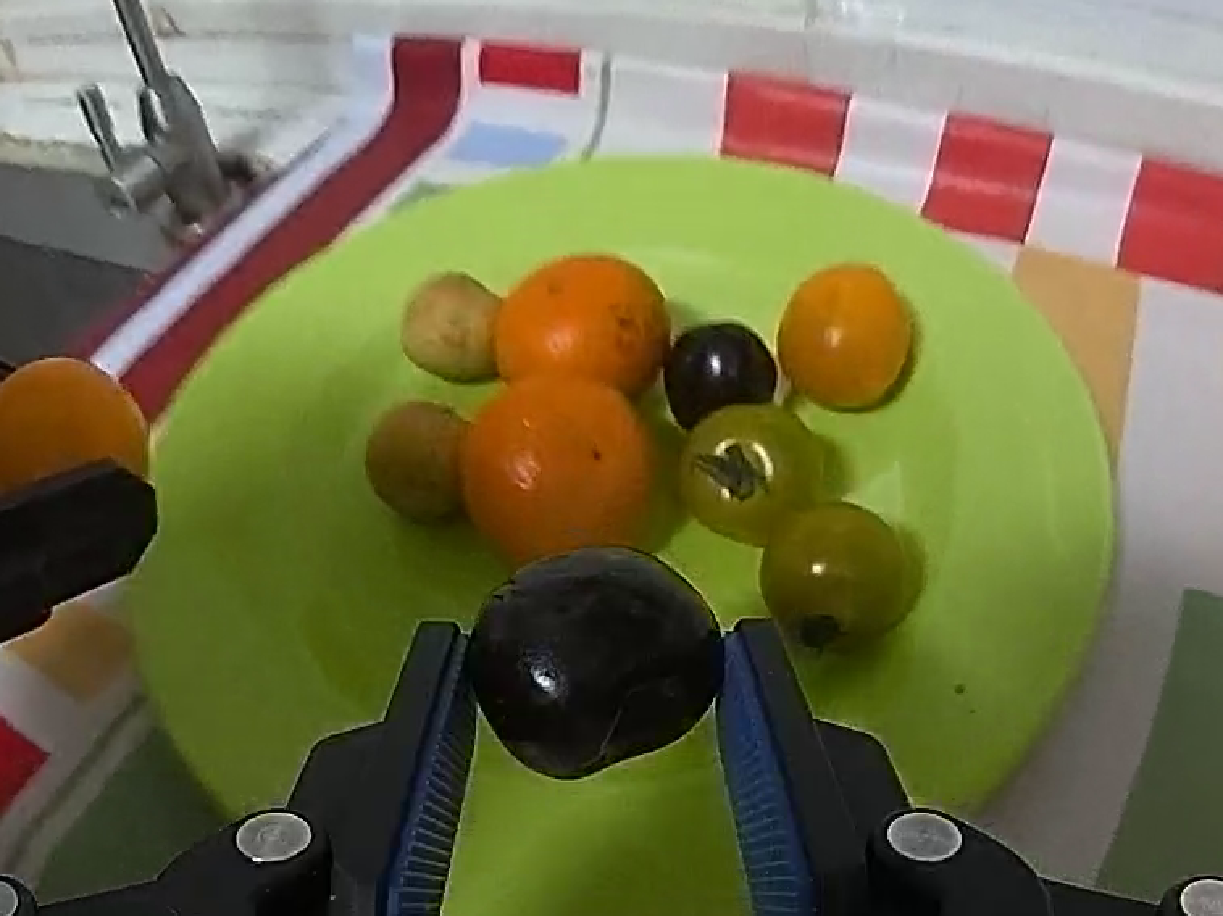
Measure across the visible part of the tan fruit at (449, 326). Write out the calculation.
Real size ≈ 2.6 cm
Endpoints: (447, 379), (452, 272)
Size in the image = √((452 - 447)² + (379 - 272)²) = 107 px
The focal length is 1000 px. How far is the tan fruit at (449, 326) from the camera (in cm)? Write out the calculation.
Distance = focal length · real size / size in the image = 1000 · 2.6 / 107 = 24.3 cm
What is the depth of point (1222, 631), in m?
0.176
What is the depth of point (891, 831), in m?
0.077
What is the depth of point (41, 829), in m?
0.173
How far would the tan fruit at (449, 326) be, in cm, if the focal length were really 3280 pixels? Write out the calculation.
Distance = focal length · real size / size in the image = 3280 · 2.6 / 107 = 79.7 cm
